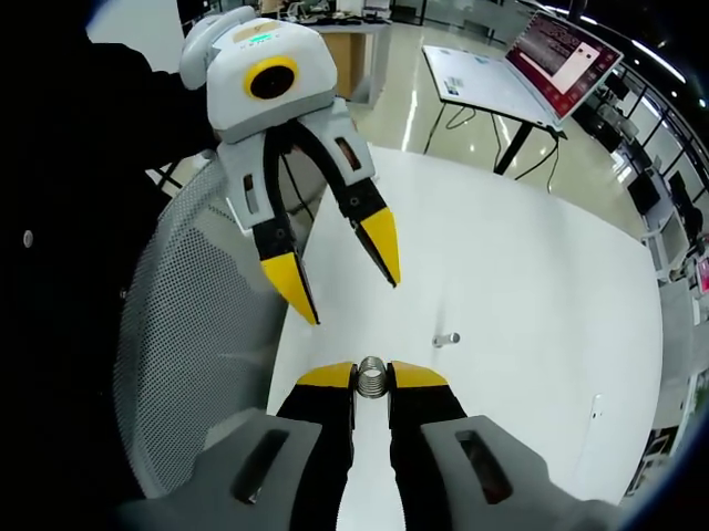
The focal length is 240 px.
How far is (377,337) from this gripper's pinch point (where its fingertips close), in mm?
155

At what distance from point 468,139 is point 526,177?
0.560 metres

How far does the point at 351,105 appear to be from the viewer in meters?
1.715

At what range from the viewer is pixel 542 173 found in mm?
1489

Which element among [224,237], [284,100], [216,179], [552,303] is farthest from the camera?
[552,303]

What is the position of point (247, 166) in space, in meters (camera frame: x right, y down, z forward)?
(-0.070, -0.058, 0.120)

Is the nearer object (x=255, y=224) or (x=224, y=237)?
(x=255, y=224)

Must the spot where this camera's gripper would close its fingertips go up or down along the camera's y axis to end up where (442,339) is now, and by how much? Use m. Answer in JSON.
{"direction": "down", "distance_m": 0.027}

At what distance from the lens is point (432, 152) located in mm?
1471

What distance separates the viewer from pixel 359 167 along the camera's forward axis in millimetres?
135

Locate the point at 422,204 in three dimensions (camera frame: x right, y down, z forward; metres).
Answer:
(0.093, -0.094, 0.363)

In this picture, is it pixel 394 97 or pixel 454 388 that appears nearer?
pixel 454 388

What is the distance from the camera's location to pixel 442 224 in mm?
349

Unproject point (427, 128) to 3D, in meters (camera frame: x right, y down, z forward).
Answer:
(0.499, -1.073, 1.617)

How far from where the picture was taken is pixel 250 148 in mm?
119

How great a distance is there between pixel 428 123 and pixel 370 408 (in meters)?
2.012

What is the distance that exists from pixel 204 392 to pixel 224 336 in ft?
0.250

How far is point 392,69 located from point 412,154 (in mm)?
2904

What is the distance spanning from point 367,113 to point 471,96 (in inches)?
66.45

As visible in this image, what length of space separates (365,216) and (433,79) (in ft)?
1.246

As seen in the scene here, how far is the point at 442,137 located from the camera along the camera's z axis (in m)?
1.549

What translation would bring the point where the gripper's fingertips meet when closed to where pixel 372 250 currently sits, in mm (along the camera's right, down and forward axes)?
(1, -69, 15)

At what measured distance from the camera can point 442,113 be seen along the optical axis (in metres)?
1.729

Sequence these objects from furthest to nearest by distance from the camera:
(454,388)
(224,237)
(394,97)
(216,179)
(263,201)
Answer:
(394,97)
(454,388)
(224,237)
(216,179)
(263,201)

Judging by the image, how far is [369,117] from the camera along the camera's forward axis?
1640 millimetres

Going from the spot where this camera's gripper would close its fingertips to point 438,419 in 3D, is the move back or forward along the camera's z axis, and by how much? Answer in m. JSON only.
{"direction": "back", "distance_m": 0.066}

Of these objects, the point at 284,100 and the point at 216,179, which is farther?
the point at 216,179
